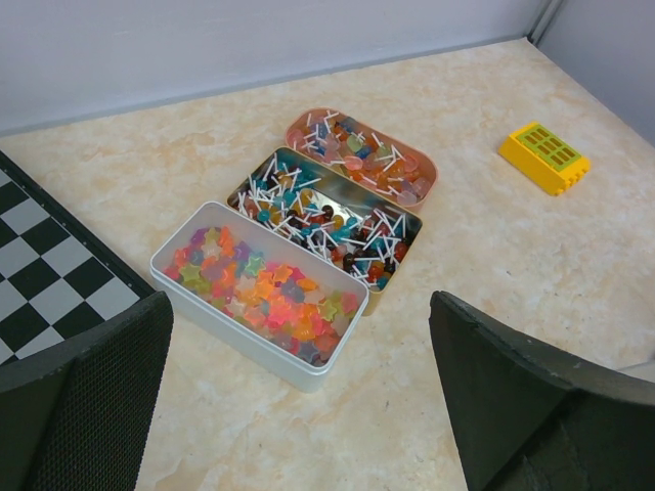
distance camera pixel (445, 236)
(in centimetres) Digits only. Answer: 54.1
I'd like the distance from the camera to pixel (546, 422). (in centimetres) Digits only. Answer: 8.2
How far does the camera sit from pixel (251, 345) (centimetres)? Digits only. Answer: 38.8
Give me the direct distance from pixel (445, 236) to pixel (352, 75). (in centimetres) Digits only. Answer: 31.9
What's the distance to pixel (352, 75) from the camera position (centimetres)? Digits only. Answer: 69.9
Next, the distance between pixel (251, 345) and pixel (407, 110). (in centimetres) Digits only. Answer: 44.3
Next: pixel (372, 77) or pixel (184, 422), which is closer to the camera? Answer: pixel (184, 422)
